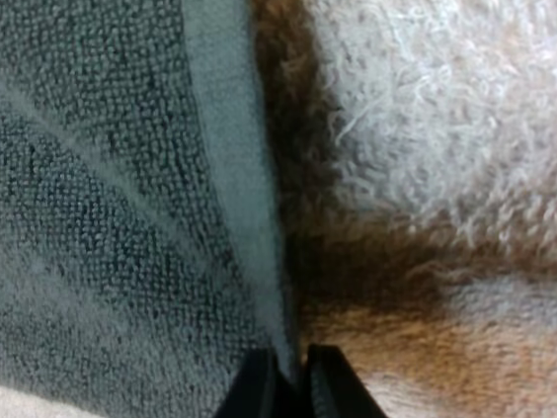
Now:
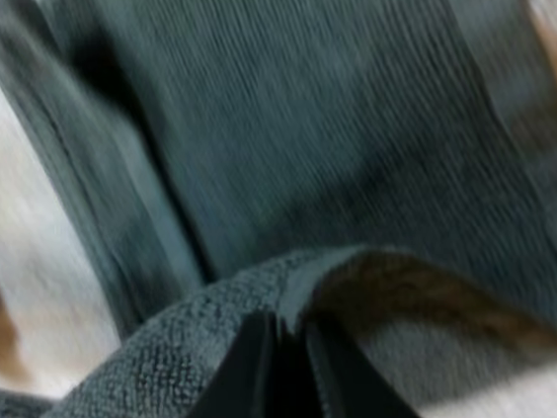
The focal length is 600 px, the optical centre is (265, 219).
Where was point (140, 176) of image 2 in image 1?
out of view
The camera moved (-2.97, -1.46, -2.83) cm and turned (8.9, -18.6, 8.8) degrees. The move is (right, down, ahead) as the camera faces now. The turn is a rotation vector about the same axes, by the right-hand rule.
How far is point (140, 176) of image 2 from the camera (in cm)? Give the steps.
Same point in image 1: out of view, so can't triangulate
Estimated depth ≈ 18.4 cm
